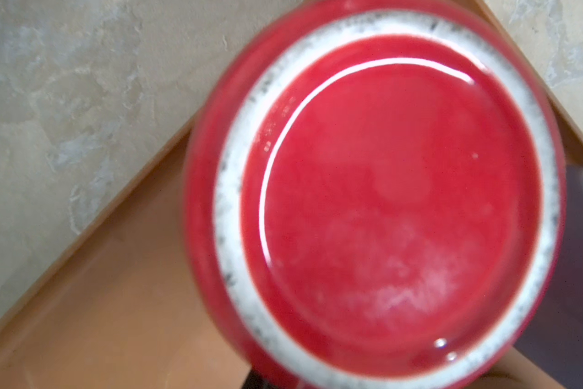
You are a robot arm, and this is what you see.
**Question:** Quick one: is the red glazed ceramic mug right or left of the gripper in the frame?
A) right
B) left
**Answer:** A)

**Question:** in this photo, which way does the red glazed ceramic mug have to slide to end up at the orange tray at pixel (108,355): right or left?
A) right
B) left
**Answer:** B)

**Question:** To reach the red glazed ceramic mug, which vertical direction in the picture must the orange tray at pixel (108,355) travel?
A) down
B) up
**Answer:** B)

**Question:** If someone dragged the orange tray at pixel (108,355) to the red glazed ceramic mug, would that drag bring the object closer to the camera or farther from it?
A) farther
B) closer
**Answer:** B)

